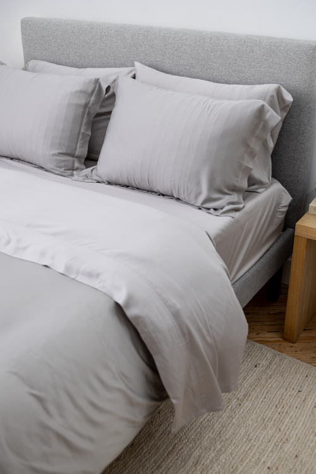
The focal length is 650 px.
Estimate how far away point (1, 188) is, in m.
2.402
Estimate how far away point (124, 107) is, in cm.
268.3
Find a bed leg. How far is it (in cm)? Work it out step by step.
Pixel: (275, 285)
Edges: (271, 301), (282, 265)
Size in the image = sqrt((282 - 271)^2 + (301 - 265)^2) = 38 px
Actual size ≈ 17.0 cm
Depth = focal length * actual size / size in the image = 650 * 17.0 / 38 = 290.8 cm
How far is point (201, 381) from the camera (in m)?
2.078
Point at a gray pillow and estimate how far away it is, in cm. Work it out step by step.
Pixel: (182, 145)
Edges: (106, 139), (256, 151)
Size in the image = sqrt((256 - 106)^2 + (151 - 139)^2) = 150 px
Actual size ≈ 58.4 cm
Depth = focal length * actual size / size in the image = 650 * 58.4 / 150 = 253.1 cm
